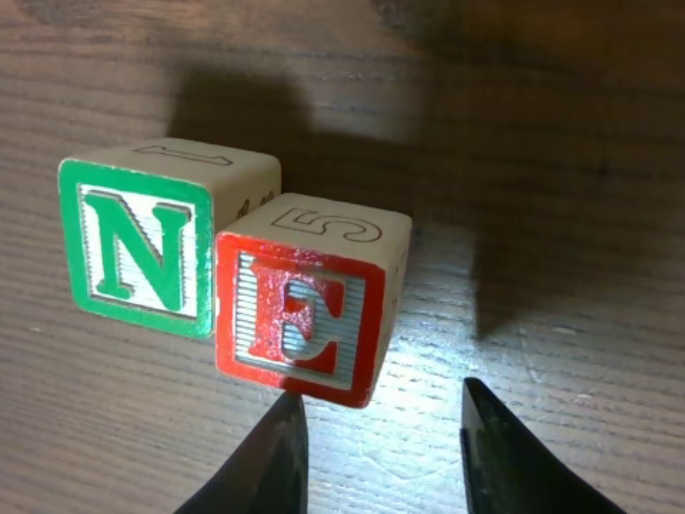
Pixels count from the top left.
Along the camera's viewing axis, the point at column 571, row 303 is 97 mm out.
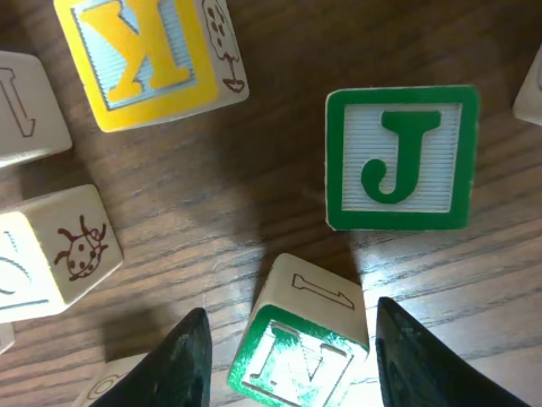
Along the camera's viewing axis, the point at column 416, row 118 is 72 mm out.
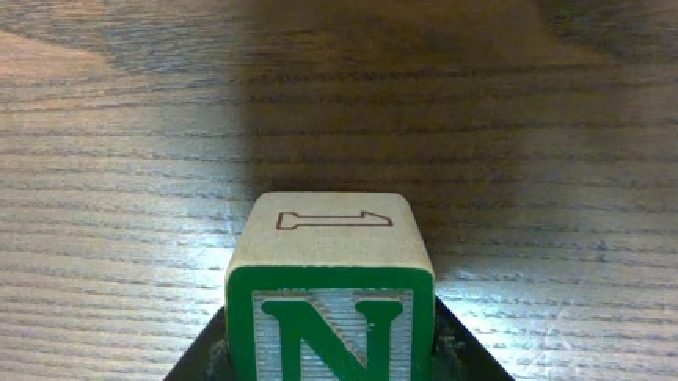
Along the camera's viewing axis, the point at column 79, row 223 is 110 mm out.
